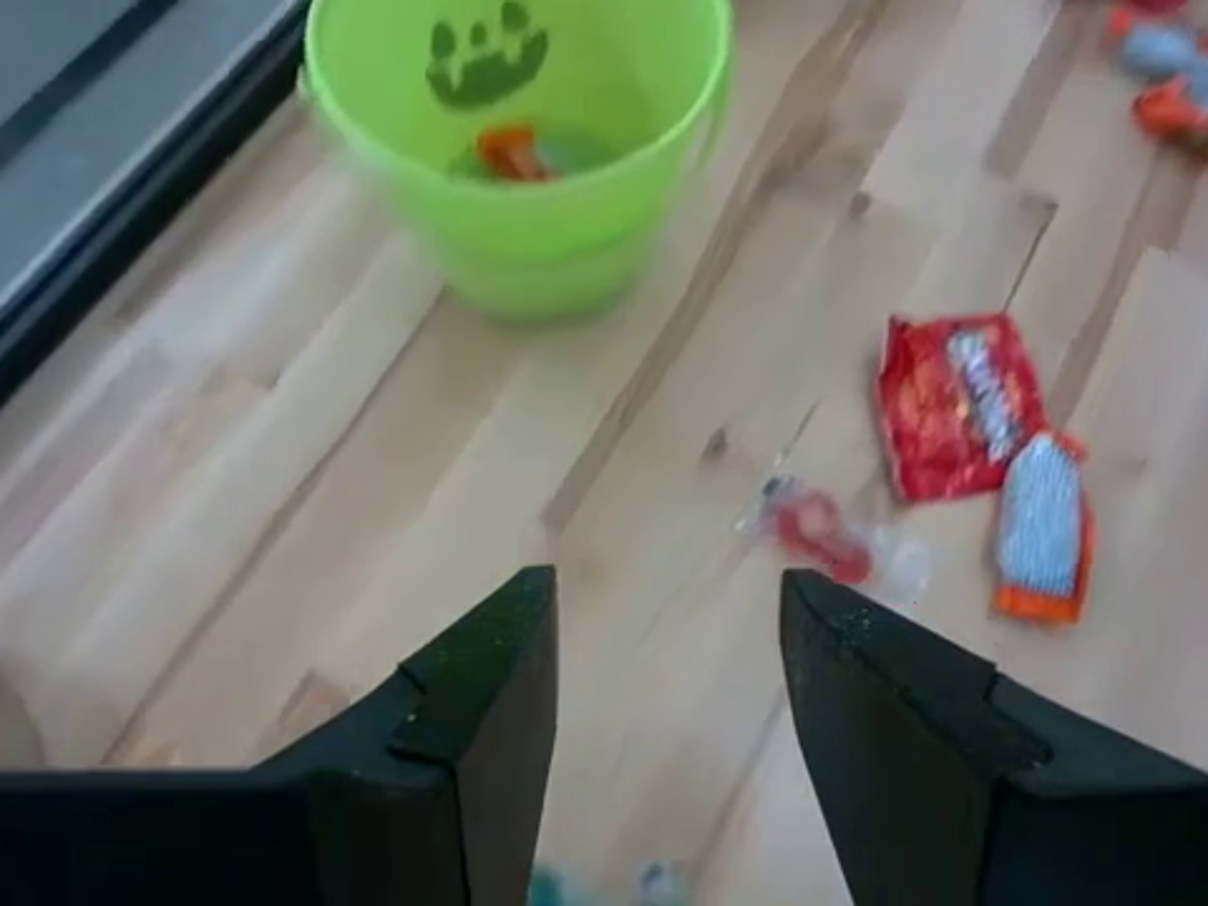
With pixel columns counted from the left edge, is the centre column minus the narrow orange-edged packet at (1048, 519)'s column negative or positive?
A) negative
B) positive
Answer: A) negative
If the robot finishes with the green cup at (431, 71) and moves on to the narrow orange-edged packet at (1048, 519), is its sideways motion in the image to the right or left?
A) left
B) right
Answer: B) right
